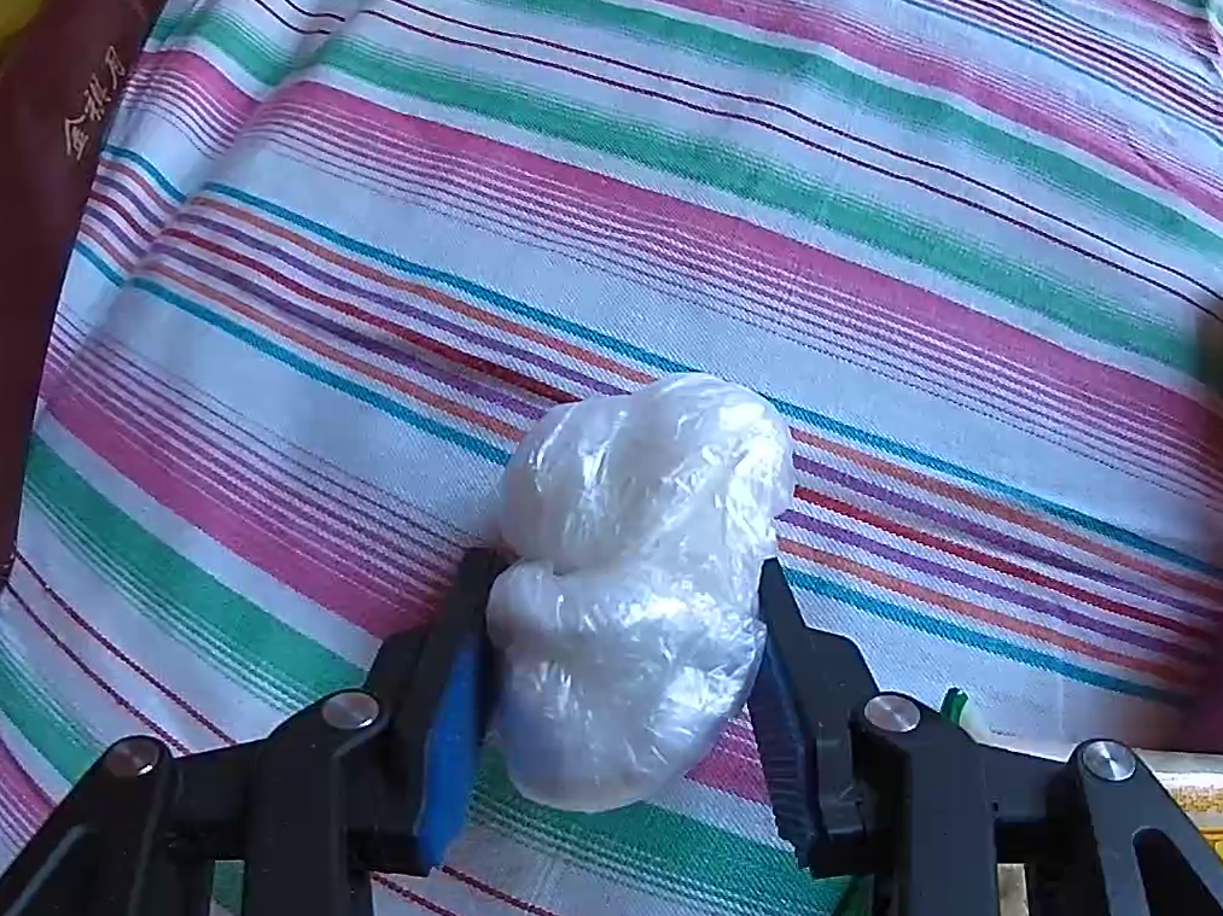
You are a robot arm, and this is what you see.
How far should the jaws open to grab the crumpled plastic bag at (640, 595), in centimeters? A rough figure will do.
~4 cm
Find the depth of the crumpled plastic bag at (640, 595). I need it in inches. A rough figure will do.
~4 in
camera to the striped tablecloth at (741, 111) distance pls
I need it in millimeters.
~175 mm
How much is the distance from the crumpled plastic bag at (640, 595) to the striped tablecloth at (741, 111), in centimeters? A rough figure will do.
~13 cm
